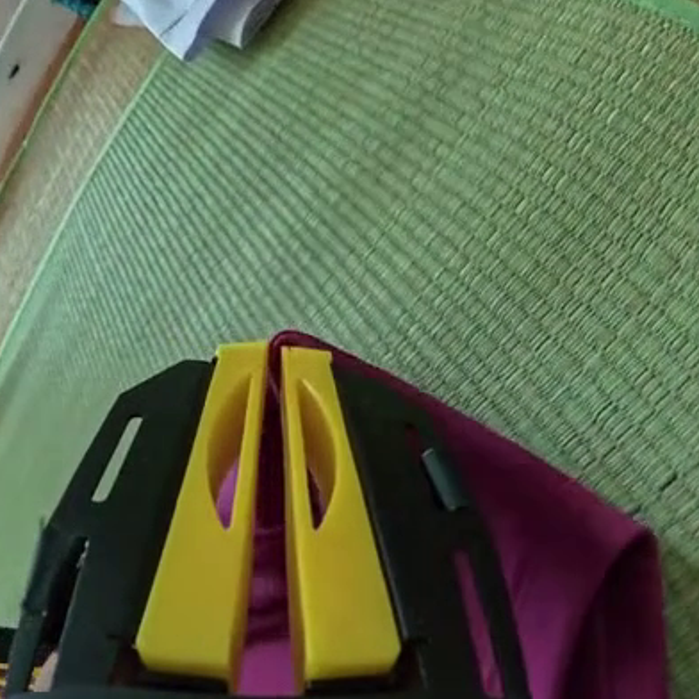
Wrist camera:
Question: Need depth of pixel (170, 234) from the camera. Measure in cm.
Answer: 42.0

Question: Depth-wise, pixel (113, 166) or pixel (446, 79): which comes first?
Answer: pixel (446, 79)

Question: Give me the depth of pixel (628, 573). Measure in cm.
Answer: 17.1

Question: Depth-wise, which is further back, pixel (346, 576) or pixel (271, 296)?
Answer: pixel (271, 296)

